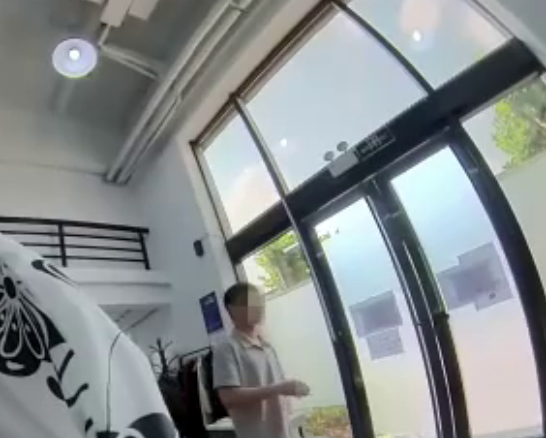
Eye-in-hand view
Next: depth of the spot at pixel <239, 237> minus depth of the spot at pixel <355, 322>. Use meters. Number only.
0.87
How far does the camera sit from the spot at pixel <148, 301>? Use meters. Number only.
3.41
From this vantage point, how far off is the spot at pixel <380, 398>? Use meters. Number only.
2.36
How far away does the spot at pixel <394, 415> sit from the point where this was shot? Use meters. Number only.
2.25
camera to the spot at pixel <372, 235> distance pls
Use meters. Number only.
2.80
